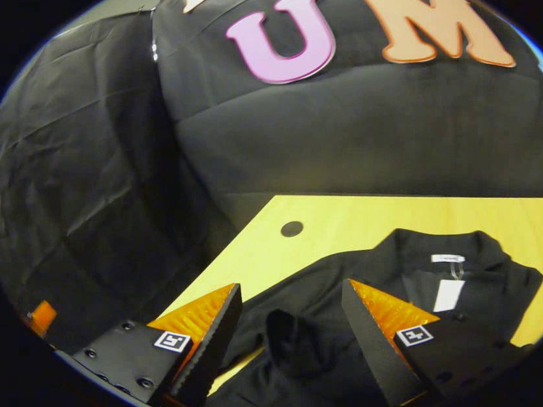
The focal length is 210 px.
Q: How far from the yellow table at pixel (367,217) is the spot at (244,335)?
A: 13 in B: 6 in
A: A: 13 in
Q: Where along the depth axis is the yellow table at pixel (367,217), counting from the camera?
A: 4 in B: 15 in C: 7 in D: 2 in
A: B: 15 in
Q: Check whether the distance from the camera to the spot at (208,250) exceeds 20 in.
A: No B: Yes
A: B: Yes
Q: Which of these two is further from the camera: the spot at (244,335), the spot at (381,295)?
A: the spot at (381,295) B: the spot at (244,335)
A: B: the spot at (244,335)
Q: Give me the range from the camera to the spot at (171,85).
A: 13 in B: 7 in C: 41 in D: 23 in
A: D: 23 in
